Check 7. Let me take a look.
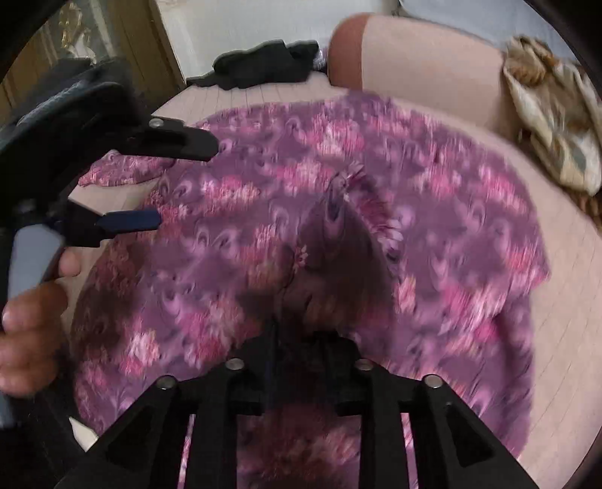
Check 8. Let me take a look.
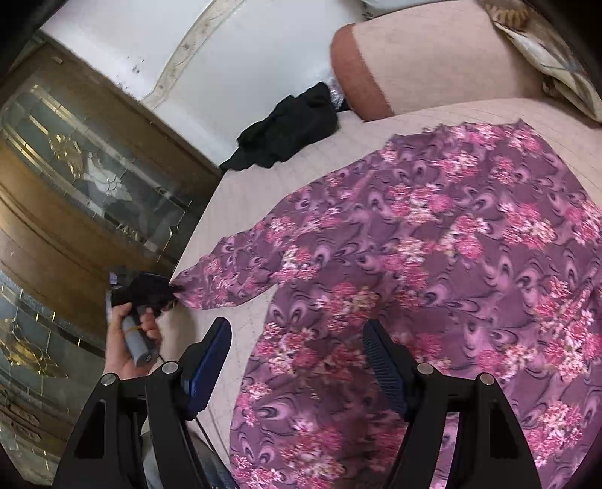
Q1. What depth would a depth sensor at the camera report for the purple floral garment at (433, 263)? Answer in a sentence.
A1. I'd estimate 7.1 inches.

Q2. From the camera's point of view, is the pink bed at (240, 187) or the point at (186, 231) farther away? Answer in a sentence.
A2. The point at (186, 231) is more distant.

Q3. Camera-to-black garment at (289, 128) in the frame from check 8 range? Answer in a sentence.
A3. It's 17.7 inches away.

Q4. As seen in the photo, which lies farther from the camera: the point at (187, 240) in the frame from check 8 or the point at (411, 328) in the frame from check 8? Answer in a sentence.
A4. The point at (187, 240) in the frame from check 8 lies farther out.

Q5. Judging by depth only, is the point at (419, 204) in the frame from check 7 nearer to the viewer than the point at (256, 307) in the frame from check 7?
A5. no

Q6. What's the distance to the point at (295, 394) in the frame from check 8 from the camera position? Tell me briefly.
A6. Maybe 7.5 inches.

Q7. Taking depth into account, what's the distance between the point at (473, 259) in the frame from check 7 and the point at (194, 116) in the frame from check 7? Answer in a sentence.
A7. They're about 20.6 inches apart.

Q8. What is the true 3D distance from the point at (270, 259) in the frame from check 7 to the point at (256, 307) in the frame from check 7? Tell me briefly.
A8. roughly 1.5 inches

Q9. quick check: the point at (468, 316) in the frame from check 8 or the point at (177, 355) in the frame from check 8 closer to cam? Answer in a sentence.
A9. The point at (468, 316) in the frame from check 8 is closer.

